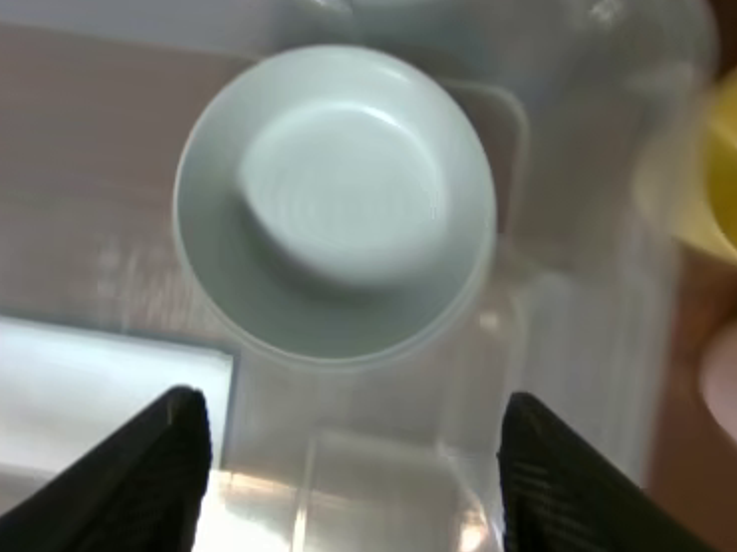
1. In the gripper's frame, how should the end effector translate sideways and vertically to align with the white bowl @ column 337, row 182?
0.2 inches to the left and 1.5 inches down
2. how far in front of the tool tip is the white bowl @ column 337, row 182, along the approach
7.6 inches
